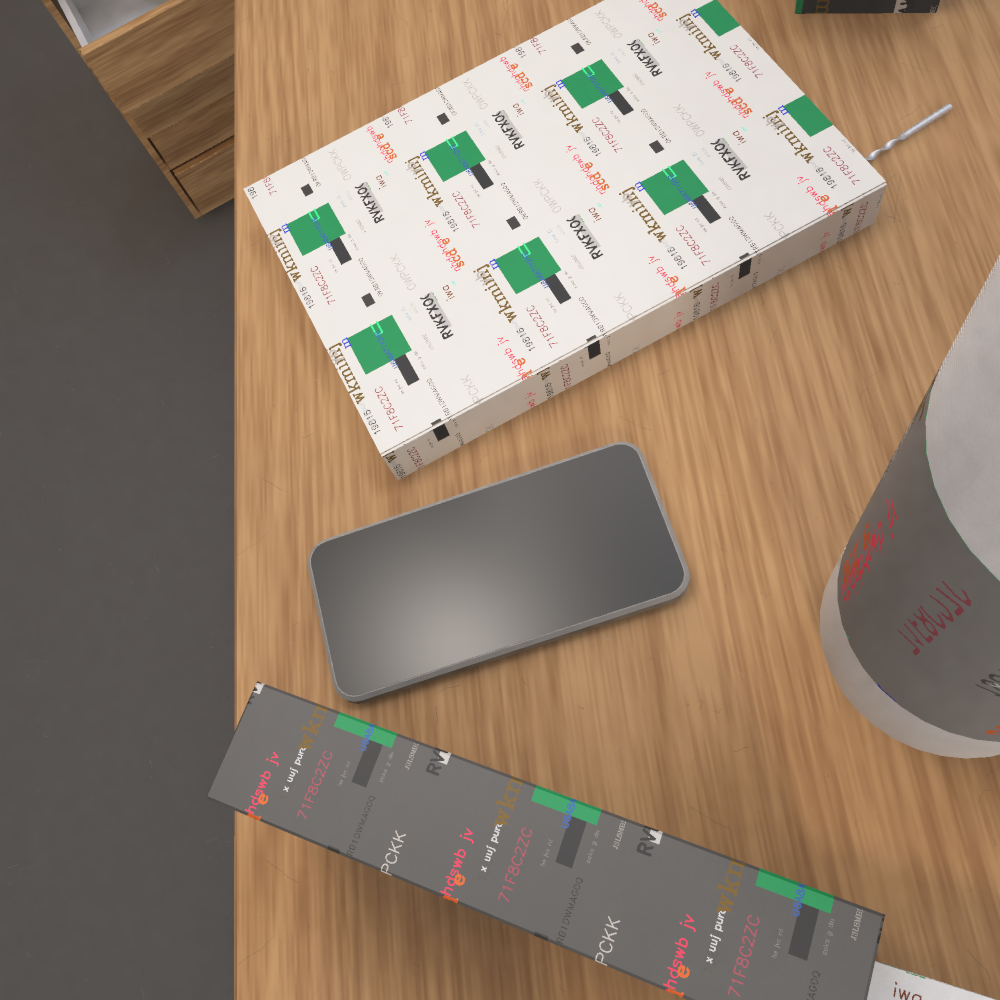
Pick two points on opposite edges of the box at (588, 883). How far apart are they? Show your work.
Physical size: about 17.9 cm
Opposite edges: (227, 749), (868, 987)
Apparent size = sqrt((868 - 227)^2 + (987 - 749)^2) = 684 px
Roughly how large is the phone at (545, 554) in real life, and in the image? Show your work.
Physical size: about 14.1 cm
Opposite edges: (321, 629), (666, 514)
Apparent size = sqrt((666 - 321)^2 + (629 - 514)^2) = 364 px
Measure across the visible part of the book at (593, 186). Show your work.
Physical size: about 23.1 cm
Opposite edges: (319, 335), (791, 80)
Apparent size = sqrt((791 - 319)^2 + (335 - 80)^2) = 536 px
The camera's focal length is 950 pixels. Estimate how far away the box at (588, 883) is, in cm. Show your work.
Distance = focal length * physical size / apparent size = 950 * 17.9 / 684 = 24.9 cm
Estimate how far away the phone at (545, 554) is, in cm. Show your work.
Distance = focal length * physical size / apparent size = 950 * 14.1 / 364 = 36.8 cm
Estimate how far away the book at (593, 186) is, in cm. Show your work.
Distance = focal length * physical size / apparent size = 950 * 23.1 / 536 = 40.9 cm
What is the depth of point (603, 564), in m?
0.36
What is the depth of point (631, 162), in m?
0.41
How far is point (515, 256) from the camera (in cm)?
39.8
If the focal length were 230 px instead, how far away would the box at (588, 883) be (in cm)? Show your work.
Distance = focal length * physical size / apparent size = 230 * 17.9 / 684 = 6.0 cm
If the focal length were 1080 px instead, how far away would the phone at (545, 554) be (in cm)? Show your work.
Distance = focal length * physical size / apparent size = 1080 * 14.1 / 364 = 41.8 cm
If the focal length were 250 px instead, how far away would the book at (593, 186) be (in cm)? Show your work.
Distance = focal length * physical size / apparent size = 250 * 23.1 / 536 = 10.8 cm
